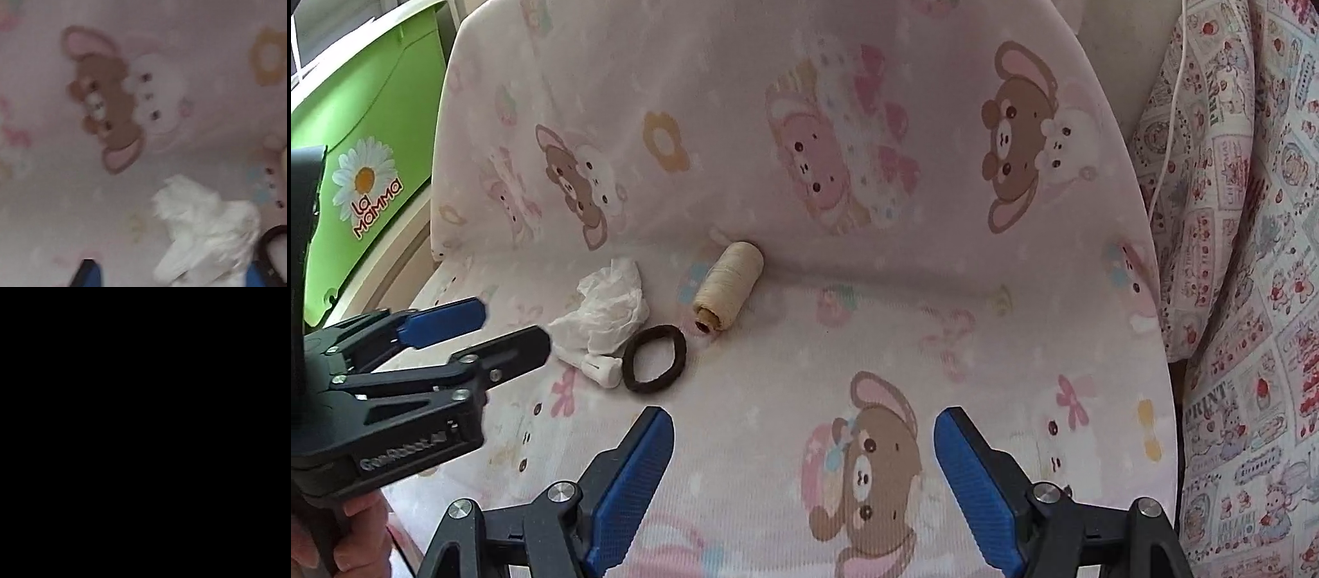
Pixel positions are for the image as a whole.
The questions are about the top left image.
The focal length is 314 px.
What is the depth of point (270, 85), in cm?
16.5
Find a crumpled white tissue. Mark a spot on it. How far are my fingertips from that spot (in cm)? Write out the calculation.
Where the fingertips would meet: at (170, 266), depth ~ 13.1 cm
Crumpled white tissue: at (204, 237), depth ~ 15.6 cm
Forward = object depth - fingertip depth = 15.6 - 13.1 = 2.5 cm
Right of the fingertips ~ 1.7 cm
Down from the fingertips ~ -0.8 cm
Distance = sqrt(forward**2 + right**2 + down**2) = sqrt(2.5**2 + 1.7**2 + (-0.8)**2) = 3.1 cm
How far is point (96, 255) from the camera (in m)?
0.168
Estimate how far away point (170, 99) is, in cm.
17.1
